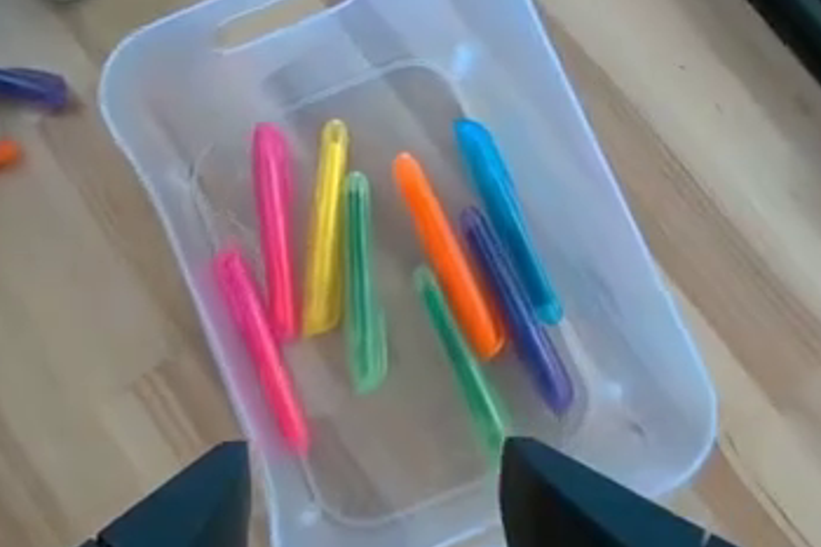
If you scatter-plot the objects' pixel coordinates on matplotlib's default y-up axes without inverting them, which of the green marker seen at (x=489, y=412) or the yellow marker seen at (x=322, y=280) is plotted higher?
the green marker
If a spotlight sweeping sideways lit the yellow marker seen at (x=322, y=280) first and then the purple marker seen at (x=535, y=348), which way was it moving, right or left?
right
